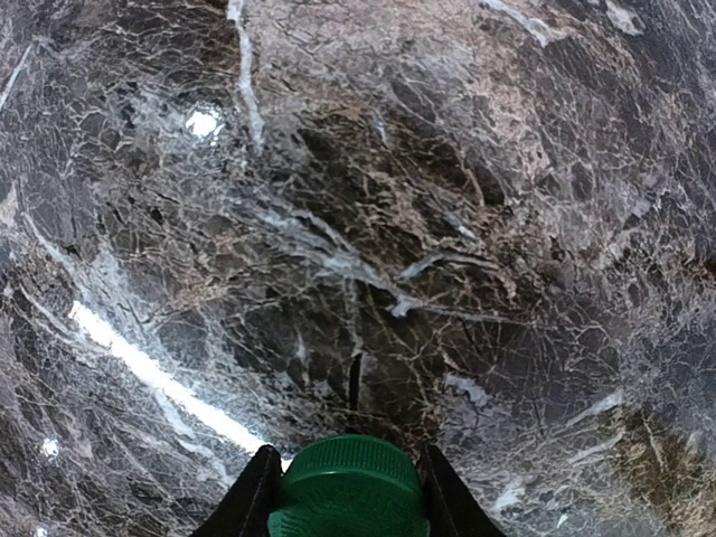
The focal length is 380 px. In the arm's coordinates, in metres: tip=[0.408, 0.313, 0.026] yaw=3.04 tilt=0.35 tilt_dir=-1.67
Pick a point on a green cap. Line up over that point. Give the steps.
Green cap: at (349, 490)
Where the gripper would land: (348, 464)
Gap right in the picture: about 0.000 m
Gap up in the picture: about 0.006 m, ignoring height (the point only appears below the landing spot because of the viewpoint)
Picture right, in the arm's axes = (cos(yaw), sin(yaw)) = (cos(3.04), sin(3.04)) = (-0.995, 0.101)
Picture up, in the arm's axes = (-sin(yaw), cos(yaw)) = (-0.101, -0.995)
Move = gap right * picture right + gap up * picture up = 0.000 * (-0.995, 0.101) + 0.006 * (-0.101, -0.995) = (-0.001, -0.006) m
Target = tip + move = (0.408, 0.313) + (-0.001, -0.006) = (0.407, 0.307) m
Length of the move = sqrt((-0.001)^2 + (-0.006)^2) = 0.006 m
Lined up before the move (within 0.02 m)? 0.006 < 0.02, so yes
